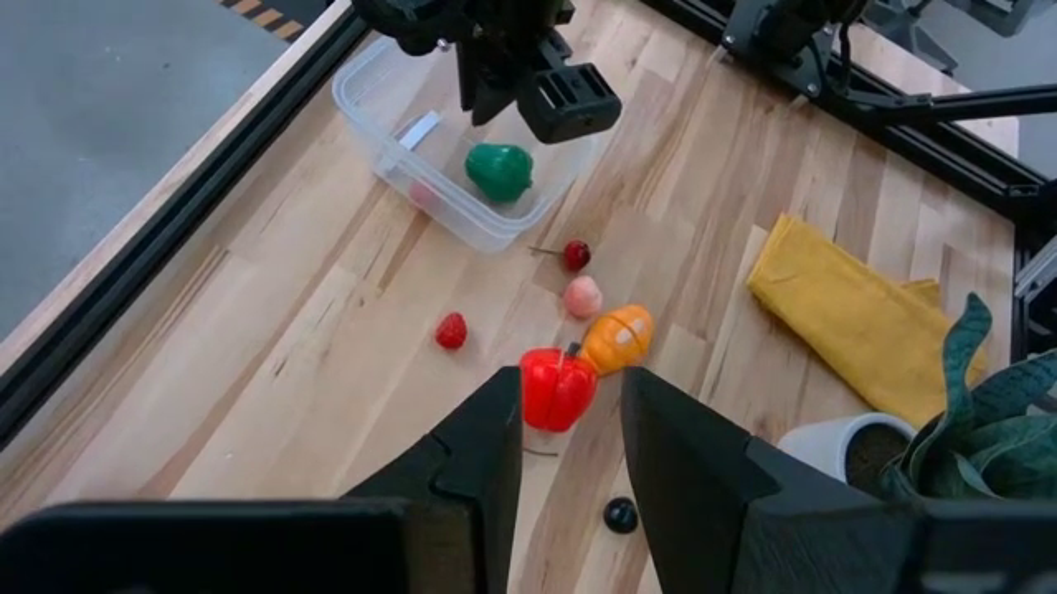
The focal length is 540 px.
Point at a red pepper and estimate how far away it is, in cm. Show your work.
Location: (559, 378)
Edge pixels: (557, 349), (561, 432)
Apparent span = √((561 − 557)² + (432 − 349)²) = 83 px
Real span ≈ 5.8 cm
Distance from the camera = focal length × real span / apparent span = 540 × 5.8 / 83 = 37.7 cm
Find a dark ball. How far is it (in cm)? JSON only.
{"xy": [621, 513], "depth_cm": 37.9}
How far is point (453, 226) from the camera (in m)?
0.420
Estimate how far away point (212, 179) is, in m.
0.386
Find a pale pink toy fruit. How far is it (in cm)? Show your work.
Location: (582, 297)
Edge pixels: (573, 279), (592, 316)
Apparent span = √((592 − 573)² + (316 − 279)²) = 42 px
Real span ≈ 3.3 cm
Distance from the camera = focal length × real span / apparent span = 540 × 3.3 / 42 = 42.4 cm
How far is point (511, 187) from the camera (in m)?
0.432
